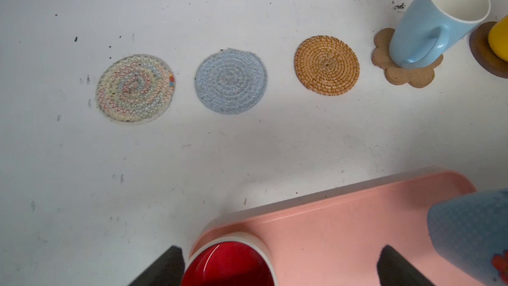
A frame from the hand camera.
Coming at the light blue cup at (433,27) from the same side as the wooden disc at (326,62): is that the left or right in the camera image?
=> left
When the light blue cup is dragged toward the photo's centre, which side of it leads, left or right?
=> left
